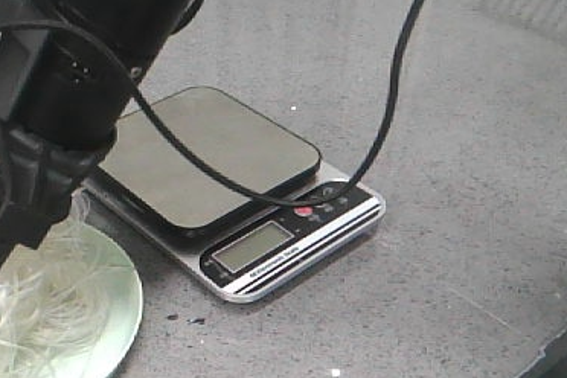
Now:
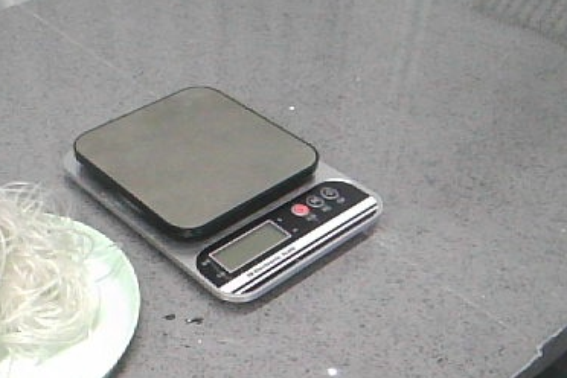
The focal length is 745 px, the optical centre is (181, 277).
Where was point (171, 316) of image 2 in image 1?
[174, 316]
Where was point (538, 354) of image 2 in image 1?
[542, 355]
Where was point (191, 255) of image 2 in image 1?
[193, 255]
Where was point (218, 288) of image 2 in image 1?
[221, 289]
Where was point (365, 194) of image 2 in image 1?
[367, 194]
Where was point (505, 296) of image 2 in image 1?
[508, 297]
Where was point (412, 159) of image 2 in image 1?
[414, 159]
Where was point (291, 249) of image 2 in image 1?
[294, 249]
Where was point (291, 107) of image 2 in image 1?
[293, 107]
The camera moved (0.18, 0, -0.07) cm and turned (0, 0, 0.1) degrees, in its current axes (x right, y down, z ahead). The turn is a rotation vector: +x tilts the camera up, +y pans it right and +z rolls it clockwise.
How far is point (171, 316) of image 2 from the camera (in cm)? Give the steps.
Same point in image 1: (174, 316)
Lens distortion: small
With the camera's turn undone = (174, 316) rotated by (0, 0, -0.1) degrees = (174, 316)
Shift in x = 174 - 171 = 3 px, too small to triangulate
Depth: about 46.3 cm
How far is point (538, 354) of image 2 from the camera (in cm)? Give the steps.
Same point in image 1: (542, 355)
Lens distortion: small
With the camera's turn undone = (542, 355) rotated by (0, 0, -0.1) degrees = (542, 354)
Shift in x = 542 - 538 = 4 px, too small to triangulate
Depth: about 43.4 cm
